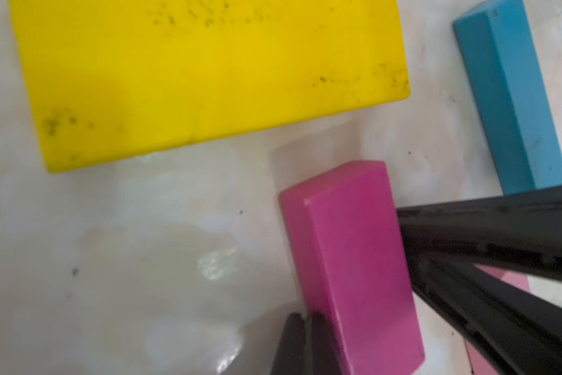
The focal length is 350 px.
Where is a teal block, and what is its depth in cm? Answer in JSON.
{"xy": [492, 27], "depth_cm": 12.9}
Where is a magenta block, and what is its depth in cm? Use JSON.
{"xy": [340, 215], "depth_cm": 8.5}
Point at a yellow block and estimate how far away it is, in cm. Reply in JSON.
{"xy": [151, 68], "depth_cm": 6.5}
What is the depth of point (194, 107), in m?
0.069
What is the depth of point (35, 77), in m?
0.056
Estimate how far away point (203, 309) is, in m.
0.083
